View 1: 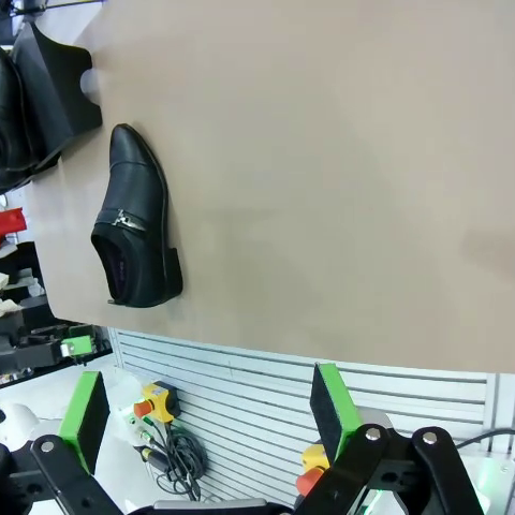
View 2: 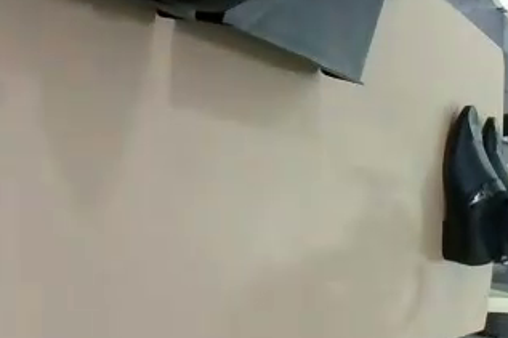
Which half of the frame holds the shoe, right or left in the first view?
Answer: Left
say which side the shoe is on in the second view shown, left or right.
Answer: Right
